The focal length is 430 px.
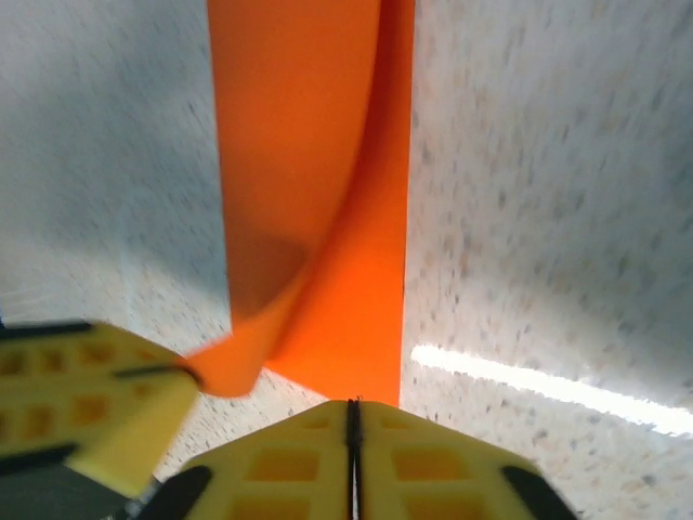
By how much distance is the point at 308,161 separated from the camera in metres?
0.159

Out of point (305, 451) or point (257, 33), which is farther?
point (257, 33)

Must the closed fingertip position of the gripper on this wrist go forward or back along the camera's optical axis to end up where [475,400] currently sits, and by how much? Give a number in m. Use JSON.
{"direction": "forward", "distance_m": 0.041}

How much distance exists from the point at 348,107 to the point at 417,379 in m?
0.096

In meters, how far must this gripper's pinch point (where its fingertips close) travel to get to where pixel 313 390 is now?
0.093

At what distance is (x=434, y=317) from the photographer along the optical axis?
138 mm

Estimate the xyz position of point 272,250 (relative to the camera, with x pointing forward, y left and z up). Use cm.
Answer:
(18.3, 3.3, 0.6)

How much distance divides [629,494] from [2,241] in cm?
62.5

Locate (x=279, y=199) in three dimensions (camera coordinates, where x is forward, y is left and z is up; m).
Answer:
(0.174, 0.028, 0.026)

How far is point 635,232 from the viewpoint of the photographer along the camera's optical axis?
98 mm

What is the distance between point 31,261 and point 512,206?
19.13 inches

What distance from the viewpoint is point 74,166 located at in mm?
308

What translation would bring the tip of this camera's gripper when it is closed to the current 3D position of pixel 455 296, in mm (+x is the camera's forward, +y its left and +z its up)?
(38, -32, 25)

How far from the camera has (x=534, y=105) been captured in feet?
0.350

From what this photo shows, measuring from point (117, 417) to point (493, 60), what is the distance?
143mm

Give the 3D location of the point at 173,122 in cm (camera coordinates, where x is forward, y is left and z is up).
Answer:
(21.2, 8.8, 7.1)

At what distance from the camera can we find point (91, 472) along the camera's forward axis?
114 millimetres

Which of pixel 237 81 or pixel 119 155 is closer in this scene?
pixel 237 81

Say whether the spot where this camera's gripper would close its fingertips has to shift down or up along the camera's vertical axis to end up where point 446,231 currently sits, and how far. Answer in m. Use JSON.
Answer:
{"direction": "up", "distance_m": 0.045}

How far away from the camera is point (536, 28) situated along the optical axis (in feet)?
0.338

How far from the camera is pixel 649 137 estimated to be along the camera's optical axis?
0.093 metres

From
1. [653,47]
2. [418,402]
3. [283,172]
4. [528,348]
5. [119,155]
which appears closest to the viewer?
[653,47]

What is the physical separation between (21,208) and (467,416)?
0.474 m

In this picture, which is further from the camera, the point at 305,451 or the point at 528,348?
the point at 528,348

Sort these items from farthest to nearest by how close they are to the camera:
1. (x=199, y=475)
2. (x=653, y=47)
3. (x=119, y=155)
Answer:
(x=119, y=155)
(x=653, y=47)
(x=199, y=475)

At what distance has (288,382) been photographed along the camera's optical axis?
19.3 cm

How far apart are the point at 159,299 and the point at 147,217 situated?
0.051m
